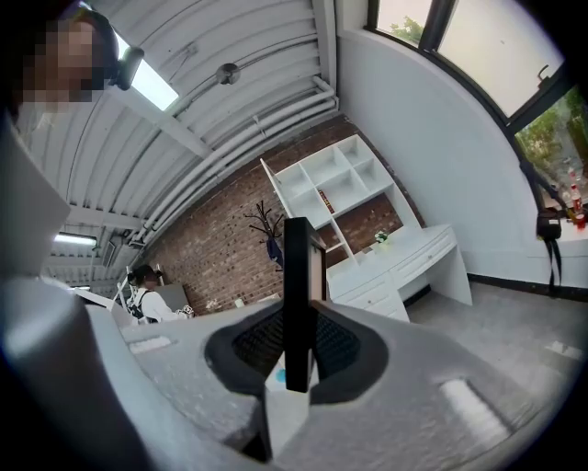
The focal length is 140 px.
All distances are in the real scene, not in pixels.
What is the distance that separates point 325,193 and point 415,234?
997mm

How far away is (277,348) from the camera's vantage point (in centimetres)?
8.5

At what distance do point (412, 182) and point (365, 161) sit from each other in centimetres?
61.5

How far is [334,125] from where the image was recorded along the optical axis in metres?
1.65

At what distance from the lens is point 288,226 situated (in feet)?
0.34

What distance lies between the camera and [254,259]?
5.382 ft

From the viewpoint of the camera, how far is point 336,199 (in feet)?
4.79

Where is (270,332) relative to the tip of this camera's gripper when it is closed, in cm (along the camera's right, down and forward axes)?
(-1.0, 1.3, -2.8)

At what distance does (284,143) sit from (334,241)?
1498mm

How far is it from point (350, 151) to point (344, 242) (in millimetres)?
1125

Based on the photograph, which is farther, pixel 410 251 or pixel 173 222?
pixel 173 222

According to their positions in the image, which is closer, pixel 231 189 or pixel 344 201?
pixel 344 201

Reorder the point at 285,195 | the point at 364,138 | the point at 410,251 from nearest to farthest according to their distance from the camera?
the point at 410,251
the point at 285,195
the point at 364,138

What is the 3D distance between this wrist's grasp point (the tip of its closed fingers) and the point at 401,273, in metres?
0.95

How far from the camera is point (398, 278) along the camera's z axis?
74.3 cm

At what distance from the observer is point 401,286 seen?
0.73 metres

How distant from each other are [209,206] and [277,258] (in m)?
1.42

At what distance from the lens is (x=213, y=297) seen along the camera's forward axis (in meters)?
1.70

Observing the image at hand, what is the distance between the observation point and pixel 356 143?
1314mm

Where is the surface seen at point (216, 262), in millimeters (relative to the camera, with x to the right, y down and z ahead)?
(-1097, 418, 1739)

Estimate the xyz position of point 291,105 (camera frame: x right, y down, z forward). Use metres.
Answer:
(-0.052, -1.464, 1.276)

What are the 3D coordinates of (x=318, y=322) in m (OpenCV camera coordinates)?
(0.016, 0.066, 0.090)

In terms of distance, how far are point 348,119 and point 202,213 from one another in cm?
258.3

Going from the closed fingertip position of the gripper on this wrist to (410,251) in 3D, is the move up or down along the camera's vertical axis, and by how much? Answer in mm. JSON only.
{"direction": "down", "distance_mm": 81}

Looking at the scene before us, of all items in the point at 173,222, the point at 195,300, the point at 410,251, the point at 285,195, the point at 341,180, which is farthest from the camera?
the point at 173,222

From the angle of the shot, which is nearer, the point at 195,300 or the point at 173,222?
the point at 195,300

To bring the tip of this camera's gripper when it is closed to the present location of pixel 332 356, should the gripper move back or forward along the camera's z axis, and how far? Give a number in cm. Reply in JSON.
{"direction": "back", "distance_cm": 3.5}
